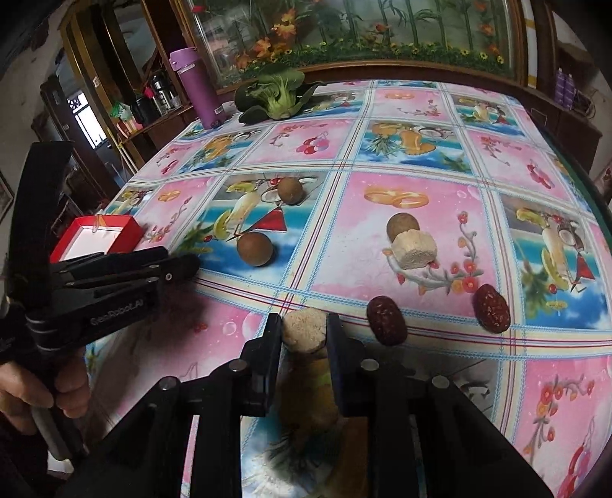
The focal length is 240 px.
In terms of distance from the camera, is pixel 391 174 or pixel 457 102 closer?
pixel 391 174

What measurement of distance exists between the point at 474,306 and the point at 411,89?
0.419m

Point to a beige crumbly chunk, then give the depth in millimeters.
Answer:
(306, 327), 117 millimeters

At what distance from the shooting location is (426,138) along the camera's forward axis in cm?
22.9

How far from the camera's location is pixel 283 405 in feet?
0.349

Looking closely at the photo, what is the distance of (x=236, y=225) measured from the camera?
0.665ft

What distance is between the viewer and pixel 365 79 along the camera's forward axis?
2.866 ft

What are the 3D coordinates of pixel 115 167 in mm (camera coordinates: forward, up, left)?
(2922, 1594, 3288)

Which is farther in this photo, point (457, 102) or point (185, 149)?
point (185, 149)

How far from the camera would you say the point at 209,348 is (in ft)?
0.445

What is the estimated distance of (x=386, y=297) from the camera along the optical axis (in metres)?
0.118

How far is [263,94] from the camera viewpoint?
309 mm

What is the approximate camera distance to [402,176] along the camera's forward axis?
0.191m

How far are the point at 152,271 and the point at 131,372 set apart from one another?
90 mm

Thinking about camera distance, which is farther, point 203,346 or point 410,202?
point 410,202

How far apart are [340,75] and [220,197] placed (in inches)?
43.00

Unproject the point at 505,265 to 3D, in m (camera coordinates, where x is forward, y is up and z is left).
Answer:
(0.118, -0.005, -0.139)
